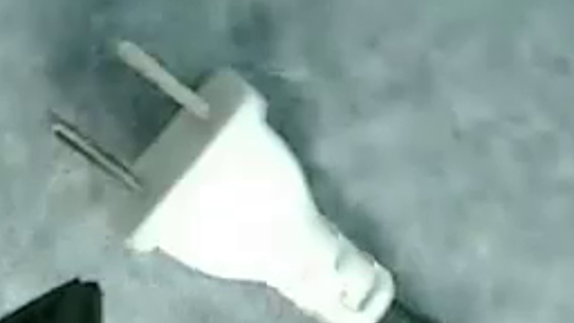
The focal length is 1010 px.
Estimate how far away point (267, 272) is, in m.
0.13
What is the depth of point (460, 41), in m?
0.13
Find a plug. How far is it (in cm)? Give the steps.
Location: (216, 198)
Edge pixels: (158, 250), (292, 152)
Size in pixels = √((292 - 158)² + (250 - 152)²) = 166 px
Actual size ≈ 2.1 cm
Depth = focal length · actual size / size in pixels = 1010 · 2.1 / 166 = 12.8 cm
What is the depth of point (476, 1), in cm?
12.4
